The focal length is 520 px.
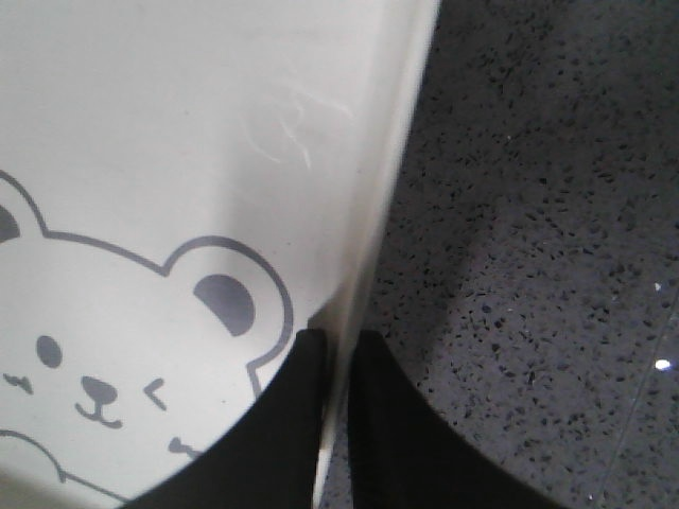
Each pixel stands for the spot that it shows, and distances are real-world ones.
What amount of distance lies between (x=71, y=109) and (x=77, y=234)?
3.4 cm

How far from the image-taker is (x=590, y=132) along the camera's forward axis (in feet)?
0.552

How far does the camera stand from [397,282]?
18.4cm

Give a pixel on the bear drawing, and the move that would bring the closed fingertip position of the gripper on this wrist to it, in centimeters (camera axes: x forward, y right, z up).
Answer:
(106, 371), offset (3.9, -7.0, -1.1)

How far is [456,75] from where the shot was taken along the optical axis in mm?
179

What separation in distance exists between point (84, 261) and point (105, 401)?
0.152 feet

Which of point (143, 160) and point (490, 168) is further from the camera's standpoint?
point (490, 168)

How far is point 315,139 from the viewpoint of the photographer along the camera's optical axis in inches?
4.71

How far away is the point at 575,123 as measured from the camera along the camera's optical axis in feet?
0.556

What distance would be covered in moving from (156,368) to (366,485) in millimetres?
94

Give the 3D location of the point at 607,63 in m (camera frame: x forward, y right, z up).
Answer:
(0.167, 0.084, 0.054)

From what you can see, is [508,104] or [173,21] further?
[508,104]

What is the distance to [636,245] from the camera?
0.166 meters

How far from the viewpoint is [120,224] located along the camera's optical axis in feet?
0.466

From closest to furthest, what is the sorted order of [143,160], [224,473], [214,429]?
1. [224,473]
2. [143,160]
3. [214,429]

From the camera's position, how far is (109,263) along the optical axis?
0.147m

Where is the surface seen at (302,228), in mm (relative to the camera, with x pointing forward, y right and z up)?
(130, -9, 2)

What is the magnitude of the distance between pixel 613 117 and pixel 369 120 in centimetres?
9.4
